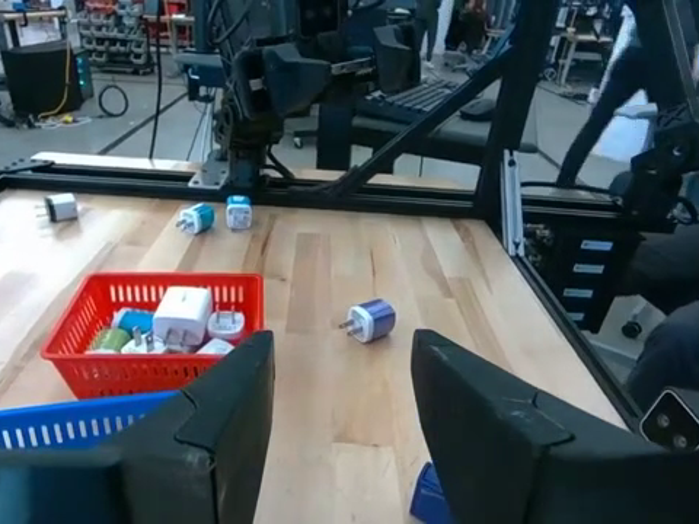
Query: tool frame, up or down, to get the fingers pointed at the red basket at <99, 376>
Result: Shift down.
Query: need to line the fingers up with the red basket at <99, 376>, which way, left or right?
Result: I'm going with left.
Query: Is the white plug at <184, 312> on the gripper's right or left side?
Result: From what I can see, left.
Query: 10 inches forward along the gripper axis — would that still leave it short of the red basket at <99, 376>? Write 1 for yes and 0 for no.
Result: 0
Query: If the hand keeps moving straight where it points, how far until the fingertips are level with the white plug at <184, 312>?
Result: 0.244 meters.
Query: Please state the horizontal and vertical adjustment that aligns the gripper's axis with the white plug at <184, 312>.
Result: You'd move 0.105 meters to the left and 0.107 meters down.
